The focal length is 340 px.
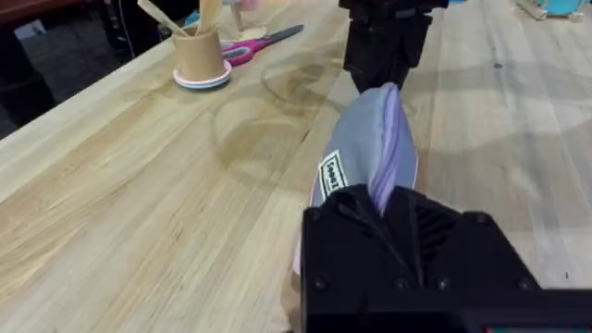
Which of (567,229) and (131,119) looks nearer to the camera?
(567,229)

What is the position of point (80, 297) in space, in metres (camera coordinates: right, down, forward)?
(-0.153, 0.092, 0.243)

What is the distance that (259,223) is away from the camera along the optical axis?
0.29 m

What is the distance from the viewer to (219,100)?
44.3 centimetres

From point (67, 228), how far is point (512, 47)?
690mm

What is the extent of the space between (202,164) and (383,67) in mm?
216

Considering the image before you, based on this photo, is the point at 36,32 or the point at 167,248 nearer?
the point at 167,248

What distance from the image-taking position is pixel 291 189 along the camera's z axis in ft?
1.06

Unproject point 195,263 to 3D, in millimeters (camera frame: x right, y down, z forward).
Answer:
(-77, 73, 264)

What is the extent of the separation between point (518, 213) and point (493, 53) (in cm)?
36.9

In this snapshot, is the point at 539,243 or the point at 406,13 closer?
the point at 539,243

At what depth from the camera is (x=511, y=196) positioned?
32.0 centimetres

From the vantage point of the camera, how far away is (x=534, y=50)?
57.2 cm

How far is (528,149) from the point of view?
0.37 metres

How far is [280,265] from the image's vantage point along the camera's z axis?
0.862 feet

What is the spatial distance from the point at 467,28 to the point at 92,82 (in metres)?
2.10

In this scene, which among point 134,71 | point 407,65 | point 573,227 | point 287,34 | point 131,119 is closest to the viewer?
point 573,227

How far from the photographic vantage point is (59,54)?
7.712 feet

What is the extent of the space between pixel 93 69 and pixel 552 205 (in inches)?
98.24

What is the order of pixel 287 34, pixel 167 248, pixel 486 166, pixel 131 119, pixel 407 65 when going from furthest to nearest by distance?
pixel 287 34, pixel 131 119, pixel 407 65, pixel 486 166, pixel 167 248

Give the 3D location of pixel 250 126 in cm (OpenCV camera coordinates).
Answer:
(-5.1, -5.2, 39.9)

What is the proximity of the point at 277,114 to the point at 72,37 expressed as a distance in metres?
2.88

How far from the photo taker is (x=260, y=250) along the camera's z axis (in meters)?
0.27
